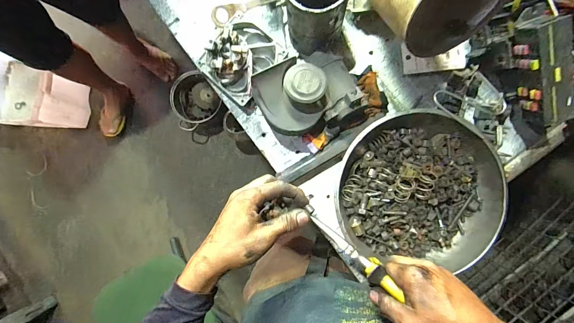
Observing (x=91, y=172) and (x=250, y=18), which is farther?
(x=91, y=172)

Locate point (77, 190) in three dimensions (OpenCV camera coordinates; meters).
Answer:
(-1.135, 0.160, 1.549)

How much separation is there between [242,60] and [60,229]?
63.81 inches

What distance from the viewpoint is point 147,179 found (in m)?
1.458

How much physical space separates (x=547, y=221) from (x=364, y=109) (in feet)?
3.740

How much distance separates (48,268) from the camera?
59.97 inches

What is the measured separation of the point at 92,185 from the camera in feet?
5.062

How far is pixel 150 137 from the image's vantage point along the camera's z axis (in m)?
1.425

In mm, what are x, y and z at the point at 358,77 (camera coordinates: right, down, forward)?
(122, -143, 486)

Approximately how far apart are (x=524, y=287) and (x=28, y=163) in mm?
2441

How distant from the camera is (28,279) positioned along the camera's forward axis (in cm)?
153.0

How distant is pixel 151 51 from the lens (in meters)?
1.395

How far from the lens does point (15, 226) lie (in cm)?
153.7

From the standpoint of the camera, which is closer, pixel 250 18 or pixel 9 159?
pixel 250 18

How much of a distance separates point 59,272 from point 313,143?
174.7 centimetres

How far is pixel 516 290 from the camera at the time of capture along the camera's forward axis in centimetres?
117.8

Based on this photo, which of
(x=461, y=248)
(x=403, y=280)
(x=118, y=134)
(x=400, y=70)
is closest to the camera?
(x=403, y=280)

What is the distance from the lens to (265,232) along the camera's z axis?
33.1 centimetres

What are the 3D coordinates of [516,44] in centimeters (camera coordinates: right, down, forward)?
(32.1, -16.4, 39.8)

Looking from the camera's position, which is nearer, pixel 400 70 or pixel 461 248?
pixel 461 248

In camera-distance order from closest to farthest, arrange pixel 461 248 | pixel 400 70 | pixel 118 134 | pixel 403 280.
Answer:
pixel 403 280
pixel 461 248
pixel 400 70
pixel 118 134

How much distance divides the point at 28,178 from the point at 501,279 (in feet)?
7.818

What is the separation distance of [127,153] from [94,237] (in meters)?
0.492
